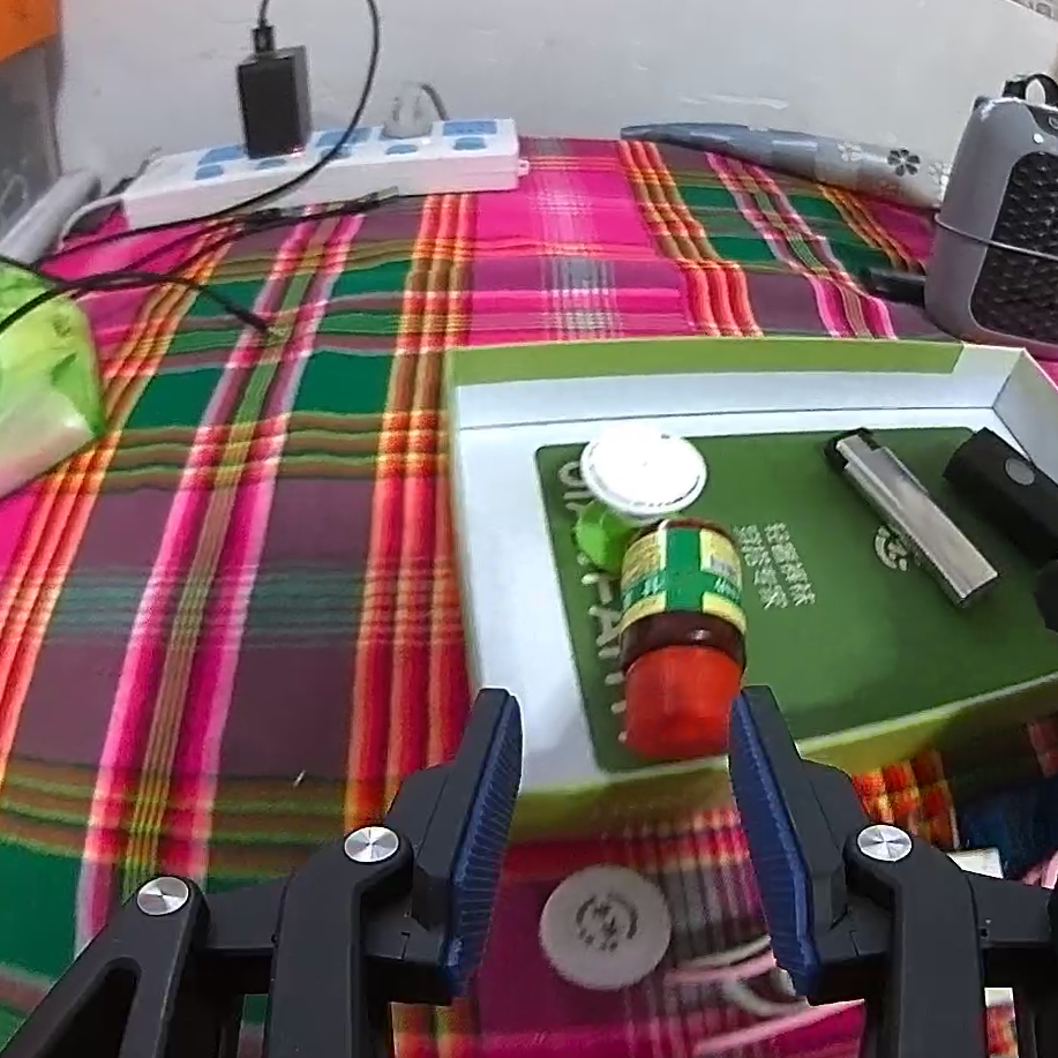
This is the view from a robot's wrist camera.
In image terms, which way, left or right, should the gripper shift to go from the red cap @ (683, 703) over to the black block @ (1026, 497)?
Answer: right
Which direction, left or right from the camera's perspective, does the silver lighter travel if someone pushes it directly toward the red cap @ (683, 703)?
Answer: left
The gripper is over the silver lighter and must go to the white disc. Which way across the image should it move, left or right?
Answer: left
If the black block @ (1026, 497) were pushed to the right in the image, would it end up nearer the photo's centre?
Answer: no
